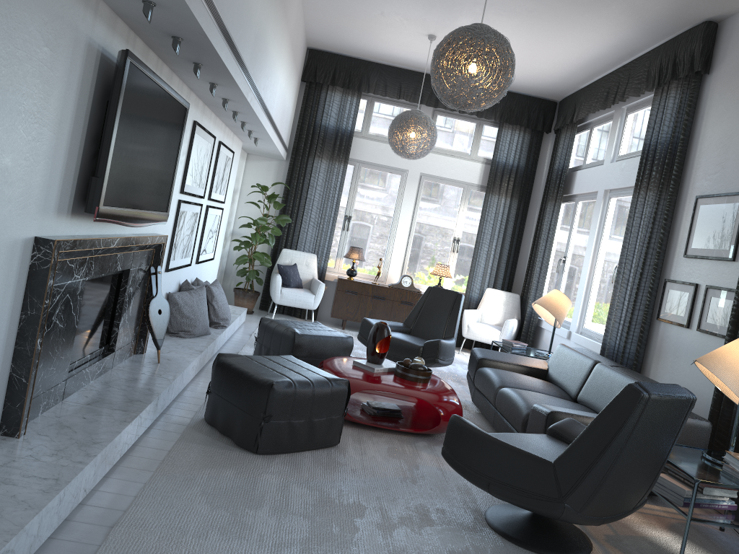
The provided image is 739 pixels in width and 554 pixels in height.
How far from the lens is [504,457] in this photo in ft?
8.57

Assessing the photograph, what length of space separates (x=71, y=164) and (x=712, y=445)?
3.85 meters

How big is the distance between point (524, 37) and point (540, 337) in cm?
337

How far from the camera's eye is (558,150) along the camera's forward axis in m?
7.72

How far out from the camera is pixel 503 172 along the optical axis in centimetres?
806

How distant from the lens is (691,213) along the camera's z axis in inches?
190

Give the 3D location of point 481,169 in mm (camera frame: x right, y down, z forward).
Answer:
(1435, -1052, 8176)

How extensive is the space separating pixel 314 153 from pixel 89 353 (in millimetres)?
4974

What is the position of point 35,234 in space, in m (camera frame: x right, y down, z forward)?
(-1.25, -0.06, 2.40)

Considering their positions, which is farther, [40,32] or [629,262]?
[629,262]

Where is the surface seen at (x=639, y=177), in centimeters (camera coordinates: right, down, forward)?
(233, -64, 553)

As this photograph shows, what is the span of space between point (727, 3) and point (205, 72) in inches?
146

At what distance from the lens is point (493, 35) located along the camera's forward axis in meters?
3.68

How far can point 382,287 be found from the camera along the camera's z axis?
765 cm

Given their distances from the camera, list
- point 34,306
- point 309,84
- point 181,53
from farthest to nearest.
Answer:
point 309,84, point 181,53, point 34,306

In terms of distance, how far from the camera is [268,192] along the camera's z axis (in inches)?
315

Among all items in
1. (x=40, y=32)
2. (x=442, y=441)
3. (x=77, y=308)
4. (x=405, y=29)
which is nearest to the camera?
(x=40, y=32)

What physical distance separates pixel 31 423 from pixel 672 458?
2851 millimetres

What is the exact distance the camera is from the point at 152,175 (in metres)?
3.34

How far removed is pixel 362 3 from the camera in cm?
604

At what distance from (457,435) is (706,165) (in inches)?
126

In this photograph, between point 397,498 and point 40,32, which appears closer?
point 40,32

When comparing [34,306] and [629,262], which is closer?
[34,306]
